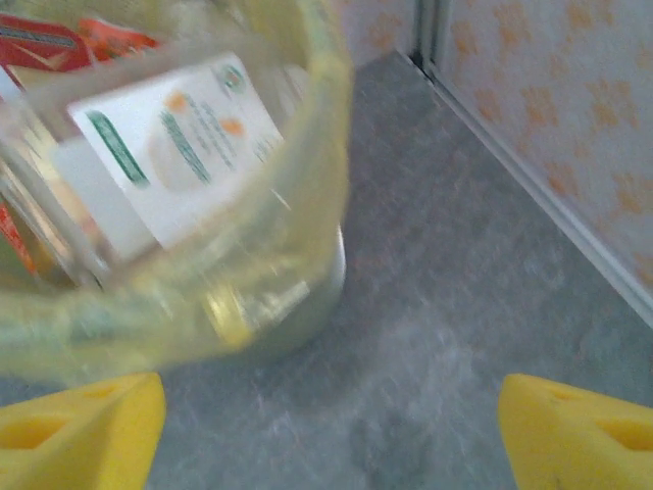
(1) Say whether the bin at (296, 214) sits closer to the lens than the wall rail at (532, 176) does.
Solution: Yes.
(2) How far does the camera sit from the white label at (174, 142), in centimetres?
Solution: It's 16.6 cm away.
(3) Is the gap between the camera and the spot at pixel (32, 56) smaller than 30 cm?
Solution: Yes.
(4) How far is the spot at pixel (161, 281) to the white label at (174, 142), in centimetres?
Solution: Roughly 6.2 cm.
